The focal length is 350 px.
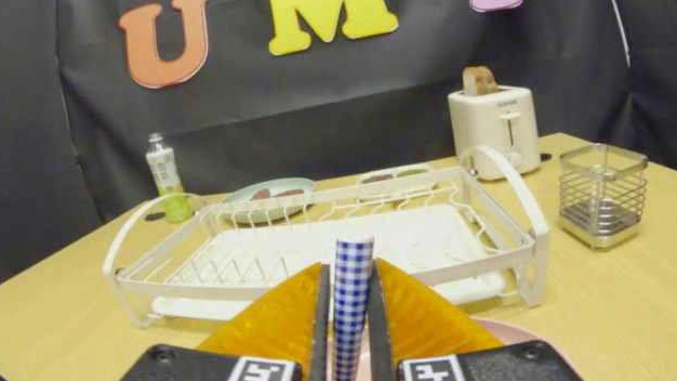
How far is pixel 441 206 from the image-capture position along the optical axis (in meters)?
0.494

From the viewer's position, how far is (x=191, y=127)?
0.882 meters

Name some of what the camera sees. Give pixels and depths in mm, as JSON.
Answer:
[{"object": "plate", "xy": [512, 332], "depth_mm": 220}, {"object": "upright spoon", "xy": [352, 304], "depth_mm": 119}]

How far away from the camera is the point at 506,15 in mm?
746

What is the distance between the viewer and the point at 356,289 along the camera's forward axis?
118 millimetres

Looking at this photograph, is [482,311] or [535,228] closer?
[535,228]

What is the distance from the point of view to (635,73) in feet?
2.308

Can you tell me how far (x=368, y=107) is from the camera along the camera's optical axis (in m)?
0.848

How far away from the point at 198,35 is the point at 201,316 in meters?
0.834

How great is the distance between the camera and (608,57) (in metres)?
0.731

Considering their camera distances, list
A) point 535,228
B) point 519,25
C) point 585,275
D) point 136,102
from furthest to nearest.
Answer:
point 136,102
point 519,25
point 585,275
point 535,228

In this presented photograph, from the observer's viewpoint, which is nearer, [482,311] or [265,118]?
[482,311]

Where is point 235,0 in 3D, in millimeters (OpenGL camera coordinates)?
(-286, 566, -769)

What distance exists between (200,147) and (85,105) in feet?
1.440

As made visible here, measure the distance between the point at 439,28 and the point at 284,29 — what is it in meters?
0.404

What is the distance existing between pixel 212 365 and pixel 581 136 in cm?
107.1

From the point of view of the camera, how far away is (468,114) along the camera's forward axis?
1.911 ft

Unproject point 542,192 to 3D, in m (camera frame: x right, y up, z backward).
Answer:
(0.322, -0.017, -0.489)
